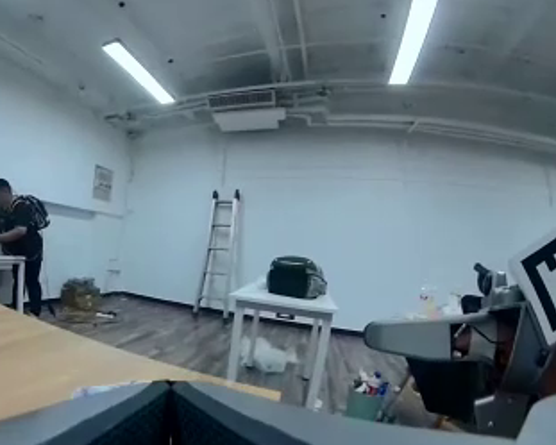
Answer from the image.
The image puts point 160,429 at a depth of 0.08m.
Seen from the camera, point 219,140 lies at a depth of 4.23m.
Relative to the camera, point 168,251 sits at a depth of 3.98m.
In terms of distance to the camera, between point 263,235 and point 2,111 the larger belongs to point 263,235.
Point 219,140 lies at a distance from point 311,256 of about 2.28m.
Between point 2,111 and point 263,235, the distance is 3.71m.
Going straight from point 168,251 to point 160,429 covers 4.25m.
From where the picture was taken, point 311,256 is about 3.82m away.
